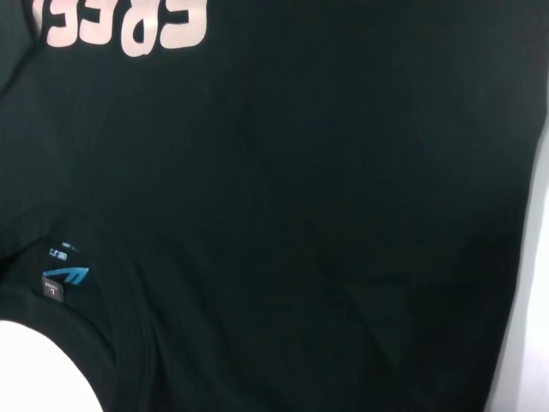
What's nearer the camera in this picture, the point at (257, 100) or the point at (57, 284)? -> point at (257, 100)
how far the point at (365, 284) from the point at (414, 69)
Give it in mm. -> 90
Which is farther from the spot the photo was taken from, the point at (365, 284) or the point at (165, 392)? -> point at (165, 392)
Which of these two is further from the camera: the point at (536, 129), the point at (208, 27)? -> point at (208, 27)
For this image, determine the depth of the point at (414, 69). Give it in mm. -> 211
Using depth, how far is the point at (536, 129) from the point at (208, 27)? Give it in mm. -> 173
